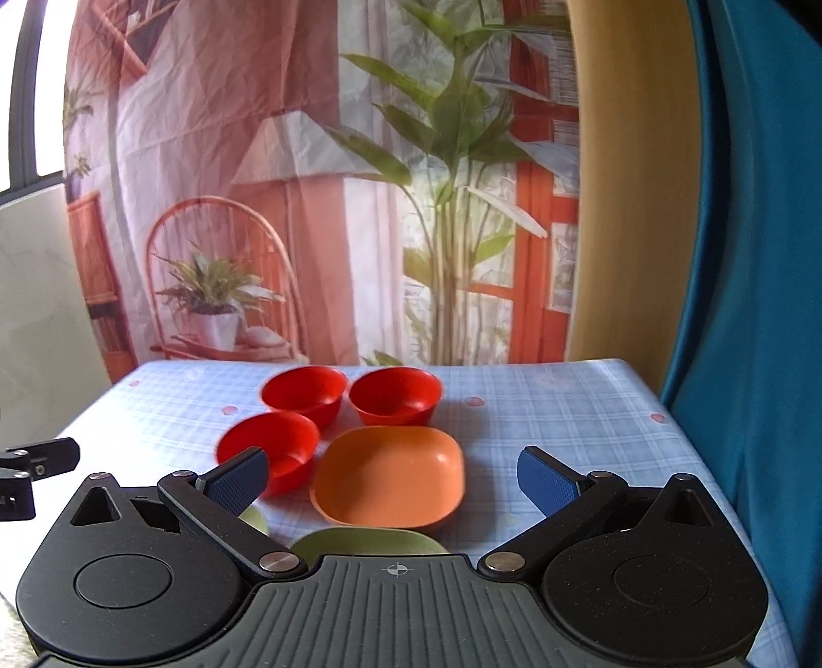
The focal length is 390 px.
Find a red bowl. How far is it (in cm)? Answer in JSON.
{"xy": [392, 395], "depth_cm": 54.1}
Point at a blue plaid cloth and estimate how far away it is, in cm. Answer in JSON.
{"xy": [592, 413], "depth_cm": 49.6}
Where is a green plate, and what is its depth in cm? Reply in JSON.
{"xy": [349, 541], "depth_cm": 30.9}
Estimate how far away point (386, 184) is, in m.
0.621
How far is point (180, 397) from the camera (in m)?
0.617
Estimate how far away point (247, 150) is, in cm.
63.4
